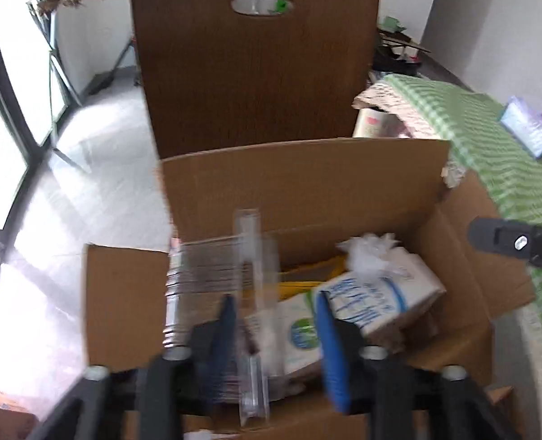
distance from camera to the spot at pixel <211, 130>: 44 cm.
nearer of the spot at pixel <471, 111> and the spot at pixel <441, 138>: The spot at pixel <441, 138>.
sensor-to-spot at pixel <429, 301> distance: 28 cm.
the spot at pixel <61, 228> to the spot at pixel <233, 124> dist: 109 cm.
